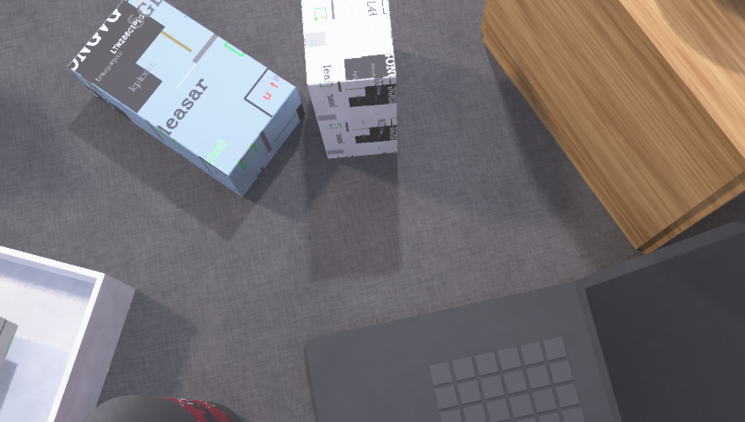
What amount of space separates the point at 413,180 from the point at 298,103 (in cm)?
12.0

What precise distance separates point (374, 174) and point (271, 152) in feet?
0.304

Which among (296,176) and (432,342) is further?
(296,176)

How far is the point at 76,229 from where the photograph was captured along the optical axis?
716 millimetres

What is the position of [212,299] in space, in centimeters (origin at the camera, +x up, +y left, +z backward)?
(-7.5, 13.7, -69.6)

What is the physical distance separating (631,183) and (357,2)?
0.818 ft

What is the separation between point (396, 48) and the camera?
74.8 cm

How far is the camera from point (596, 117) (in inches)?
24.30

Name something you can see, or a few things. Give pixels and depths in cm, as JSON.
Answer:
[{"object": "box", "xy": [351, 75], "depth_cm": 56.5}]

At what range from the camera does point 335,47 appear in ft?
1.872

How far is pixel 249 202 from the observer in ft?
2.351

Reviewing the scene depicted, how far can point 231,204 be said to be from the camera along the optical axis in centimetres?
71.7

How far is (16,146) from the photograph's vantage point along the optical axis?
73.7 centimetres

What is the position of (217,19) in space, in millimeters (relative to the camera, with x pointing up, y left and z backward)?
(178, 144, -762)

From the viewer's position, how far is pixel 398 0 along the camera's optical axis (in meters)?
0.760

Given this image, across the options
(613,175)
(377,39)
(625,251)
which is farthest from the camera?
(625,251)

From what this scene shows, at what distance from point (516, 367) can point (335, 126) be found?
0.243m
